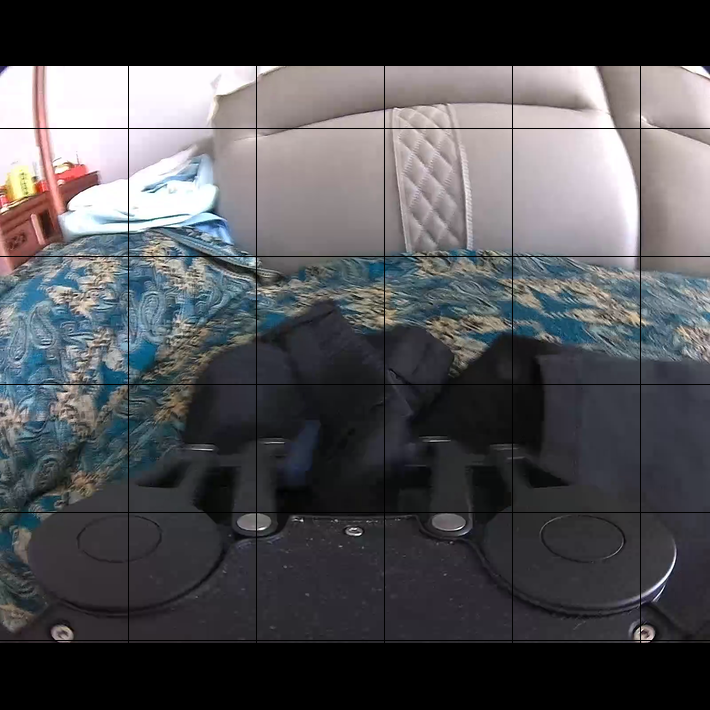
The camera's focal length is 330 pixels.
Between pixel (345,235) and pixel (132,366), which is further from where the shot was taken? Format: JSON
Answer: {"result": "pixel (345,235)"}
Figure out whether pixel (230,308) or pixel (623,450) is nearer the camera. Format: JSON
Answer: {"result": "pixel (623,450)"}
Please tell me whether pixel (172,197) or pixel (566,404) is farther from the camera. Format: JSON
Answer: {"result": "pixel (172,197)"}
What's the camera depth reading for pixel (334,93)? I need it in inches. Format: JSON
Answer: {"result_in": 15}
